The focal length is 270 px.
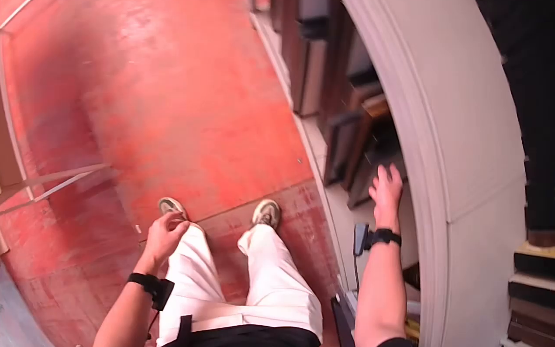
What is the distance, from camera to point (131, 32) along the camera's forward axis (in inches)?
44.04

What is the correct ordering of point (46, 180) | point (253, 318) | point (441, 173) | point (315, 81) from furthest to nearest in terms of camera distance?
point (46, 180) > point (315, 81) > point (253, 318) > point (441, 173)

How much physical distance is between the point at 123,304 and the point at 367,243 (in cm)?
48.1

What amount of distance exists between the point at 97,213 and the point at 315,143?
1186mm

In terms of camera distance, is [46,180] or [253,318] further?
[46,180]

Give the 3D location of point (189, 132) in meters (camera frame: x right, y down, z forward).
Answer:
(-0.414, -0.200, 1.225)

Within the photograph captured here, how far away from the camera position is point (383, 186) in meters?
0.575

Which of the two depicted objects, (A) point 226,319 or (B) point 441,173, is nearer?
(B) point 441,173

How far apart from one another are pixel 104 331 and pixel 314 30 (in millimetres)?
736

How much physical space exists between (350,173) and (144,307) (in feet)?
2.467

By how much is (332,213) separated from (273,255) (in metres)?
0.406

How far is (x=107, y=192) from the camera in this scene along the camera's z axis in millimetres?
1225

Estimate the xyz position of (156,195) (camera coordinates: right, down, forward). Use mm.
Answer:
(-593, 109, 1234)

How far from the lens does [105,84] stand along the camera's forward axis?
115.6cm

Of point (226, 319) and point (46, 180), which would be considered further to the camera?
point (46, 180)

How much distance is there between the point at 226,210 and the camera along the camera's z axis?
1282 millimetres

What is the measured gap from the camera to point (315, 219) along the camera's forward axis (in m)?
1.320

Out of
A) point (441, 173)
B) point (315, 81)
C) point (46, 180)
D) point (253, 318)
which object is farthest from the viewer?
point (46, 180)

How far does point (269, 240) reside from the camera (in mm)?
936

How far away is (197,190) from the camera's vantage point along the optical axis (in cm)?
125.7

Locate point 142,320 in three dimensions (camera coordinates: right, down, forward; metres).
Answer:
(-0.218, 0.249, 0.361)

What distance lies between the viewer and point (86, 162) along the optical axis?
118.1 centimetres

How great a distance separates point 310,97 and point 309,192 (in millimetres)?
561
